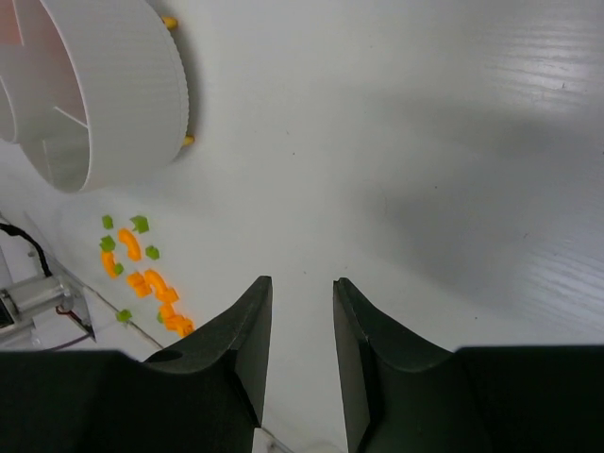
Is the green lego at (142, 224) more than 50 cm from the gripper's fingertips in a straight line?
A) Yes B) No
B
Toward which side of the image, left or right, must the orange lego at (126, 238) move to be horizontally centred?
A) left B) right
B
